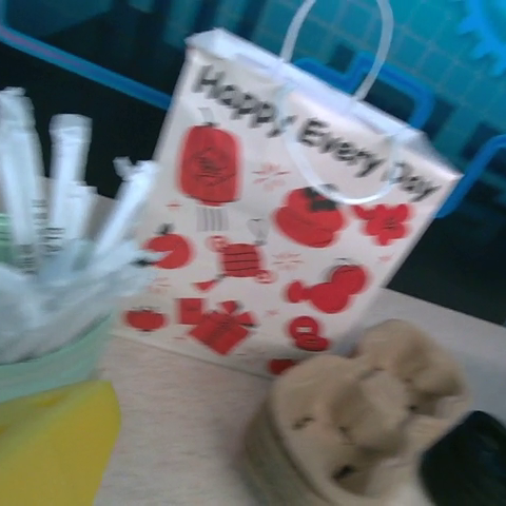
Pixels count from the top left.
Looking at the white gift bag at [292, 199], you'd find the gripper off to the right in this shot.
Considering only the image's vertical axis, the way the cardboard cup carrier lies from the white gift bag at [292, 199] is down.
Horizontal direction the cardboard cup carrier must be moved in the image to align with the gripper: left.
